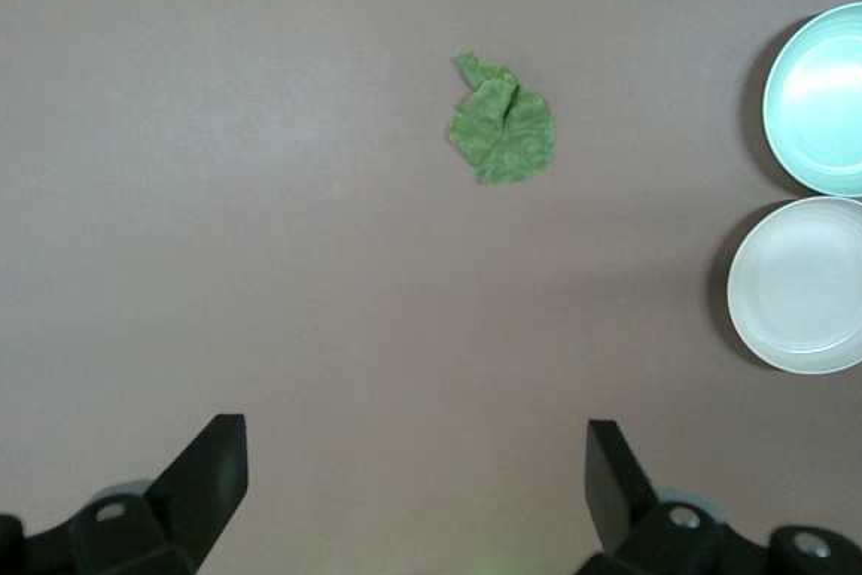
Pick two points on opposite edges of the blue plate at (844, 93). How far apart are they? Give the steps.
Actual size ~ 19.5 cm
Edges: (844, 5), (844, 195)
Size in the image = 195 - 5 = 190 px
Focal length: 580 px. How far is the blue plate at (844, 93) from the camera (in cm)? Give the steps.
Depth = focal length * actual size / size in the image = 580 * 19.5 / 190 = 59.5 cm
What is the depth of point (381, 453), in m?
0.683
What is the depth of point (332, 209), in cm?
64.4
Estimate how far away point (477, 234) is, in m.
0.644
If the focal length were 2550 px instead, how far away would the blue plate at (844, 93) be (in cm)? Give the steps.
Depth = focal length * actual size / size in the image = 2550 * 19.5 / 190 = 261.7 cm
